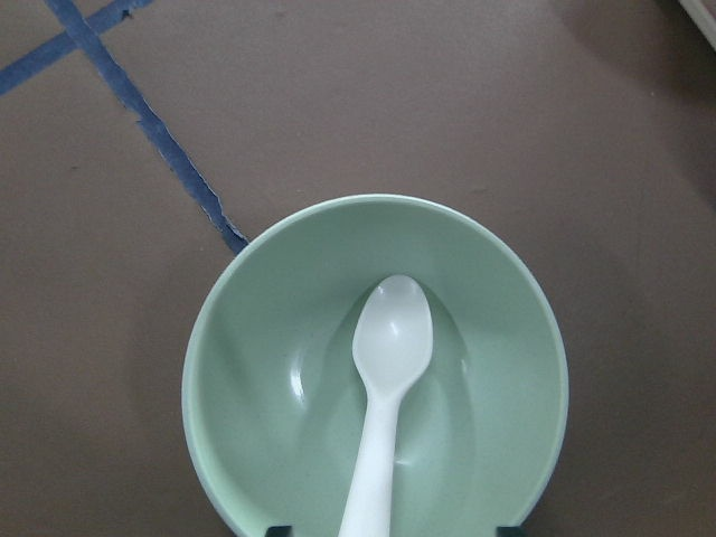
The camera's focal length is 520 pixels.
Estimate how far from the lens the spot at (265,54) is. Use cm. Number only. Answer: 24.3
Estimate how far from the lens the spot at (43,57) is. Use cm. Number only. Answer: 22.9
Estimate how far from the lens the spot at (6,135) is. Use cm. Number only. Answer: 22.4
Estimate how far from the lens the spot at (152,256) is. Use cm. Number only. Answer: 22.7
